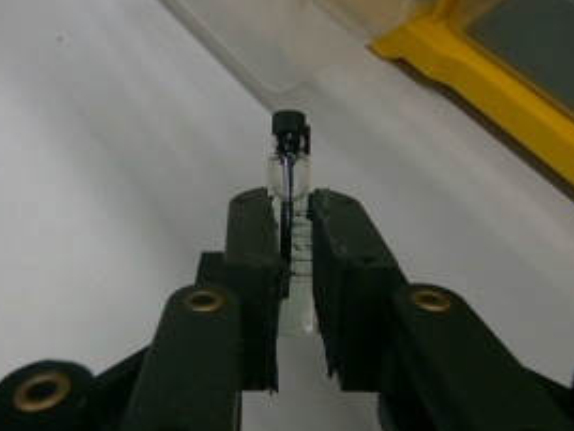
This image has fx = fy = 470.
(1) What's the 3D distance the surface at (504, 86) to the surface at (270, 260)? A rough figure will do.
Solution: The surface at (504, 86) and the surface at (270, 260) are 156mm apart.
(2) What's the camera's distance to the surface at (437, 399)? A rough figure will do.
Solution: The surface at (437, 399) sits 57mm from the camera.
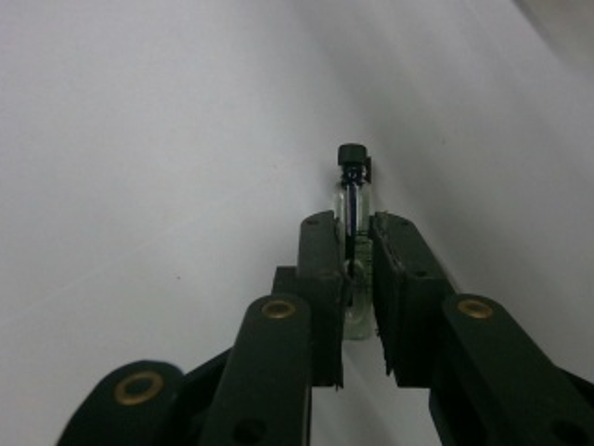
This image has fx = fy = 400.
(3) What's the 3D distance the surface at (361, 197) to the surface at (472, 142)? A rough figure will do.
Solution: The surface at (361, 197) and the surface at (472, 142) are 52mm apart.
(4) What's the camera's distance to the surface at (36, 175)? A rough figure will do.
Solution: The surface at (36, 175) sits 125mm from the camera.
